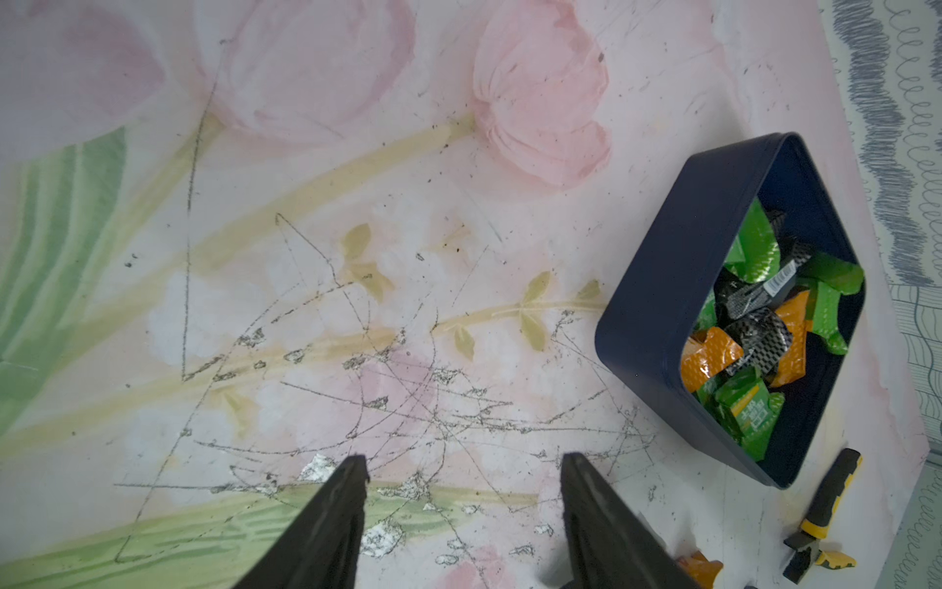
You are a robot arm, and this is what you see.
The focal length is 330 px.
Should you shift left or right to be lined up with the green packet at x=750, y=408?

Right.

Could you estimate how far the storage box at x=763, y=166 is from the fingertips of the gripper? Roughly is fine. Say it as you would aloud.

Twenty-five centimetres.

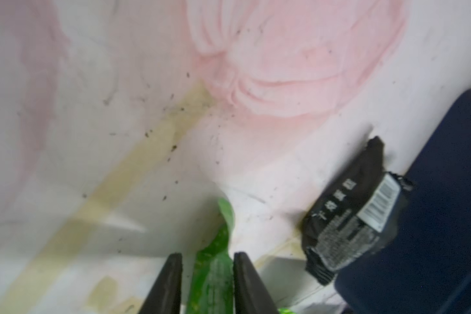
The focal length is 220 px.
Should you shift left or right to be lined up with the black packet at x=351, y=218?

Right.

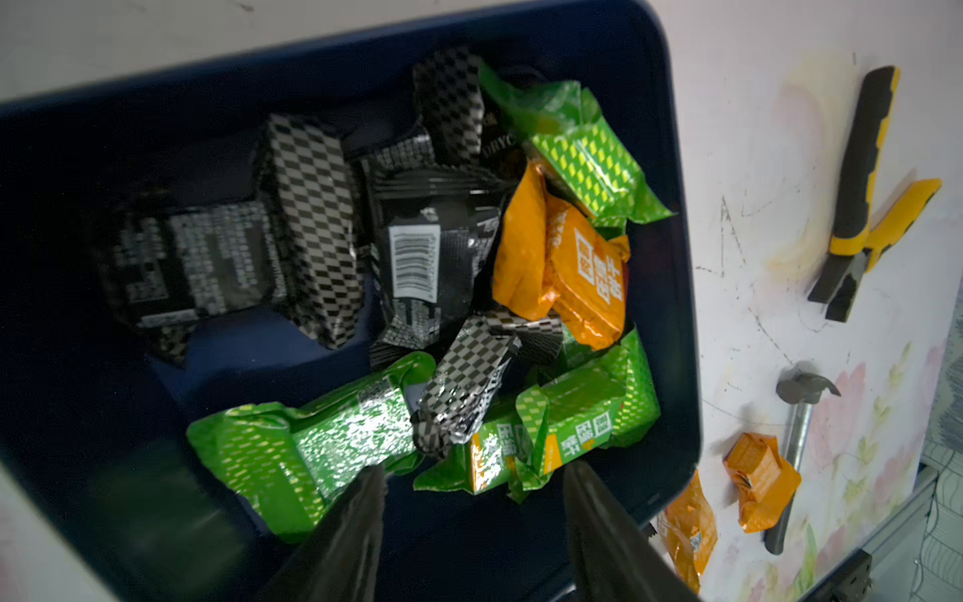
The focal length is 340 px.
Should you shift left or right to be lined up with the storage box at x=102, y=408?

Left.

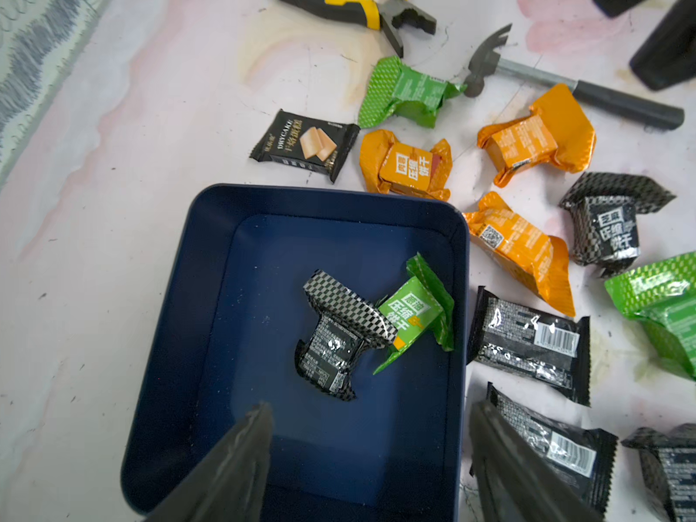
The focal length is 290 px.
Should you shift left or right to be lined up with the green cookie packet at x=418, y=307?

Right.

